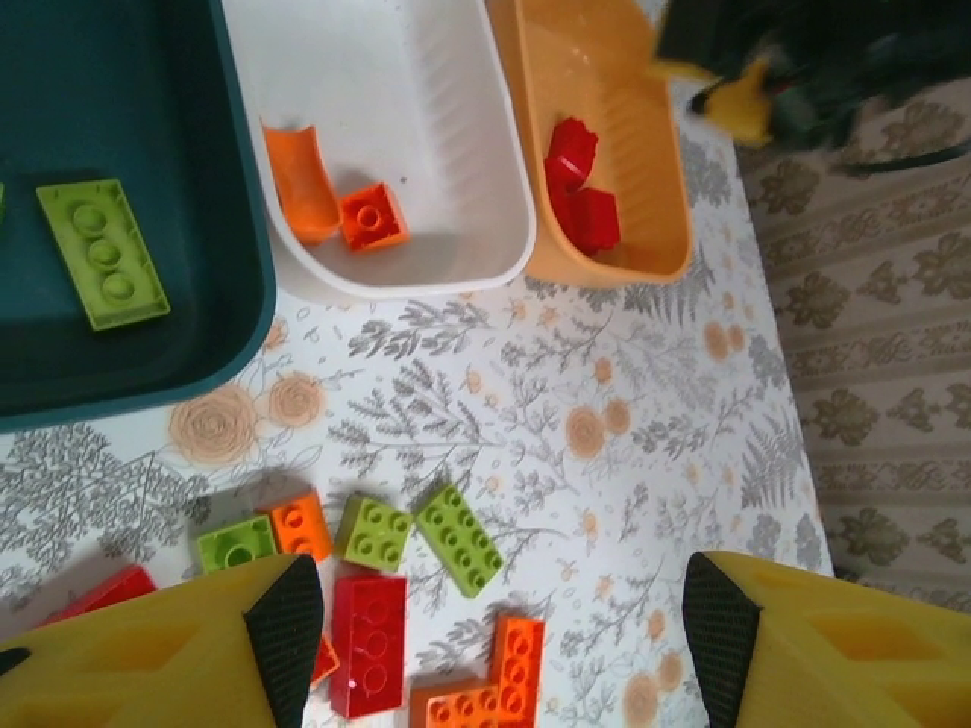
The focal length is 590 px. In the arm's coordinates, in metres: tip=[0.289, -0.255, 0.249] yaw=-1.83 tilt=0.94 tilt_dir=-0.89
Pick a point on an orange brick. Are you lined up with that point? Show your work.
Orange brick: pixel (301, 531)
Going straight down, the gripper lands at: (181, 546)
Offset right in the image ~ 0.045 m
Offset up in the image ~ 0.007 m
Image right, in the arm's axes = (cos(yaw), sin(yaw)) = (cos(-1.83), sin(-1.83)) = (-0.256, -0.967)
Image up, in the arm's axes = (-sin(yaw), cos(yaw)) = (0.967, -0.256)
Move = offset right * image right + offset up * image up = 0.045 * (-0.256, -0.967) + 0.007 * (0.967, -0.256) = (-0.005, -0.045) m
Target = tip + move = (0.289, -0.255) + (-0.005, -0.045) = (0.284, -0.300) m
Length of the move = sqrt((-0.005)**2 + (-0.045)**2) = 0.045 m
Lined up (within 0.02 m)? 0.045 >= 0.02, so no
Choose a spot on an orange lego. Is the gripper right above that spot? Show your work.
Orange lego: pixel (372, 223)
Going straight down, the gripper lands at: (181, 546)
Offset right in the image ~ 0.075 m
Offset up in the image ~ 0.176 m
Image right, in the arm's axes = (cos(yaw), sin(yaw)) = (cos(-1.83), sin(-1.83)) = (-0.256, -0.967)
Image up, in the arm's axes = (-sin(yaw), cos(yaw)) = (0.967, -0.256)
Move = offset right * image right + offset up * image up = 0.075 * (-0.256, -0.967) + 0.176 * (0.967, -0.256) = (0.151, -0.118) m
Target = tip + move = (0.289, -0.255) + (0.151, -0.118) = (0.440, -0.373) m
Length of the move = sqrt(0.151**2 + (-0.118)**2) = 0.192 m
Lined up (within 0.02 m)? 0.192 >= 0.02, so no
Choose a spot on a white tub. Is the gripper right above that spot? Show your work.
White tub: pixel (396, 79)
Going straight down, the gripper lands at: (181, 546)
Offset right in the image ~ 0.094 m
Offset up in the image ~ 0.294 m
Image right, in the arm's axes = (cos(yaw), sin(yaw)) = (cos(-1.83), sin(-1.83)) = (-0.256, -0.967)
Image up, in the arm's axes = (-sin(yaw), cos(yaw)) = (0.967, -0.256)
Move = offset right * image right + offset up * image up = 0.094 * (-0.256, -0.967) + 0.294 * (0.967, -0.256) = (0.260, -0.166) m
Target = tip + move = (0.289, -0.255) + (0.260, -0.166) = (0.549, -0.421) m
Length of the move = sqrt(0.260**2 + (-0.166)**2) = 0.308 m
Lined up (within 0.02 m)? 0.308 >= 0.02, so no
